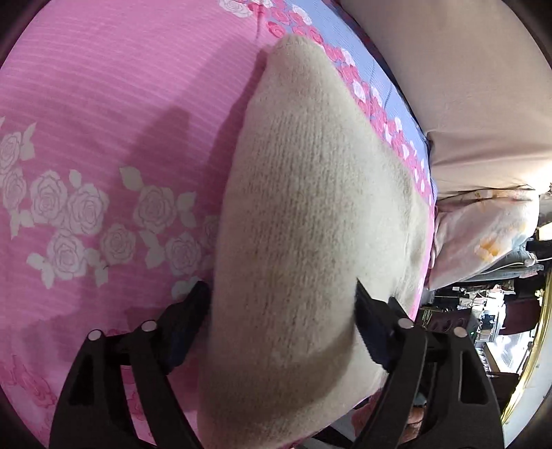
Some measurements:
Report the depth value at the spot at (317, 316). No need to be exact. Tell me briefly.

The depth is 3 in.

does the spot at (253, 155) exceed 2 in in distance from the camera
Reply YES or NO.

YES

Depth of the spot at (160, 254) from the viewer? No need to be exact. Tell me briefly.

That's 4 in.

For this image, determine the depth of the spot at (427, 137). No need to be exact. Tell me briefly.

19 in.

Camera-to-spot at (204, 190) range? No need to be exact. Tell me briefly.

Somewhere near 4 in.

